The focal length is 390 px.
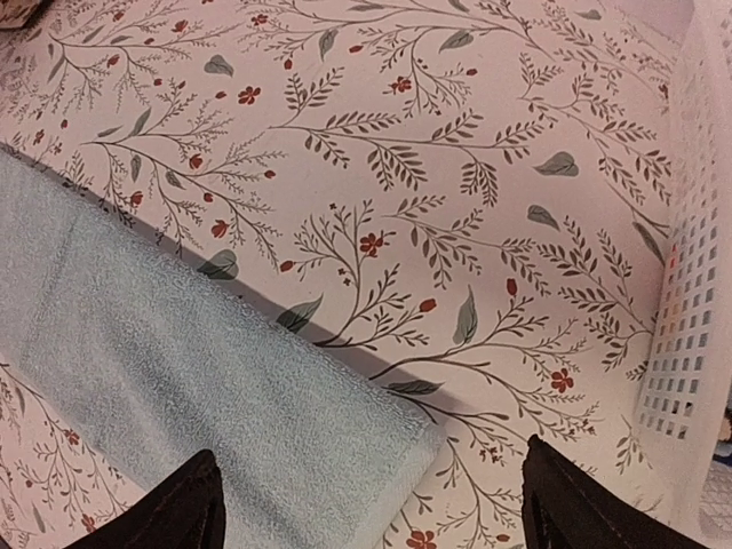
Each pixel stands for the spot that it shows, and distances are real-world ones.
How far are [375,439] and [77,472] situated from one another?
0.234 meters

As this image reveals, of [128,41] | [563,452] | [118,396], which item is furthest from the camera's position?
[128,41]

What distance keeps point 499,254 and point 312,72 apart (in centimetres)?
17.7

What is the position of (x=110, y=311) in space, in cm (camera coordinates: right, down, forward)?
(-17.4, 2.7, 22.4)

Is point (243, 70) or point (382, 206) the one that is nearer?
point (382, 206)

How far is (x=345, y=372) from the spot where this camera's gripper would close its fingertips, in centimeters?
12.0

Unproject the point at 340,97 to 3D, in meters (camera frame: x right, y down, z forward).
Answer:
(-0.018, -0.117, 0.243)

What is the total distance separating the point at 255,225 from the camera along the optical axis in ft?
0.761

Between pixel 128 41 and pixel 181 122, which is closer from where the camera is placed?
pixel 181 122

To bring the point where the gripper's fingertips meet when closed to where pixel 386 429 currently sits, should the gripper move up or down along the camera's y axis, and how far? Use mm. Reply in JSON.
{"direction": "down", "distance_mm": 35}

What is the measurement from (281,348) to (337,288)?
0.047 metres

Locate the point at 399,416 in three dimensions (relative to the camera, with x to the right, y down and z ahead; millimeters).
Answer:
(18, 80, 205)

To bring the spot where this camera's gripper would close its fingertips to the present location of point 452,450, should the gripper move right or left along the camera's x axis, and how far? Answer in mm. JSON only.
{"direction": "right", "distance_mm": 46}

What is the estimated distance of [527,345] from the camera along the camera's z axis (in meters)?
0.207

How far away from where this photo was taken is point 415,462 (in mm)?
200

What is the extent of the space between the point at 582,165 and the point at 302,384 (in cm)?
22.3

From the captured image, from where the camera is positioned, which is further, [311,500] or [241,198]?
[241,198]

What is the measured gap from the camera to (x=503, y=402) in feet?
0.666

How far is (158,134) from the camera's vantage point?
0.252 m

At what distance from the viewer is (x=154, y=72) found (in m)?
0.264

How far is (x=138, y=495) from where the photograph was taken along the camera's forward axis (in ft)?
0.679

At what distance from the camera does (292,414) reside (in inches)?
8.28

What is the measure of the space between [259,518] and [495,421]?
6.07 inches

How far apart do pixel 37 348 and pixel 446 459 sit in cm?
31.2

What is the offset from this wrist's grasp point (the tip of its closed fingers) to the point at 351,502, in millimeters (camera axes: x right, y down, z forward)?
(-11, 81, 106)

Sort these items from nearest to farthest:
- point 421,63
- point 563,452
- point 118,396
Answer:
1. point 563,452
2. point 118,396
3. point 421,63

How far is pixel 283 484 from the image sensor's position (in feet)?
0.670
